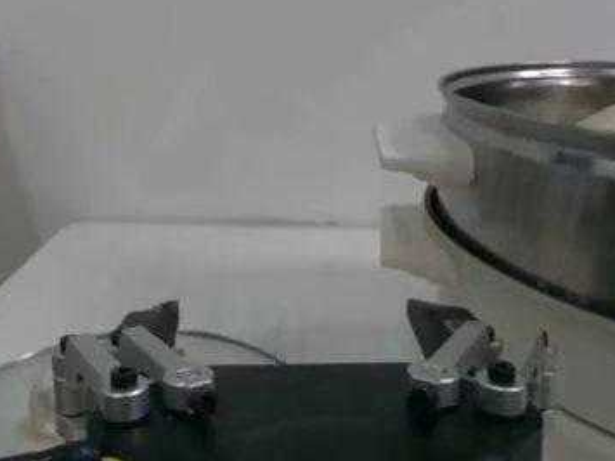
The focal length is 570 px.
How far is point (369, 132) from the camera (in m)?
0.67
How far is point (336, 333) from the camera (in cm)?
47.6
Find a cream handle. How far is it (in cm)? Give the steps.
Pixel: (420, 148)
Endpoints: (376, 150), (472, 150)
Apparent size = 472 − 376 = 96 px
Real size ≈ 4.7 cm
Depth = focal length × real size / apparent size = 570 × 4.7 / 96 = 27.9 cm
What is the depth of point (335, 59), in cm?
64.9
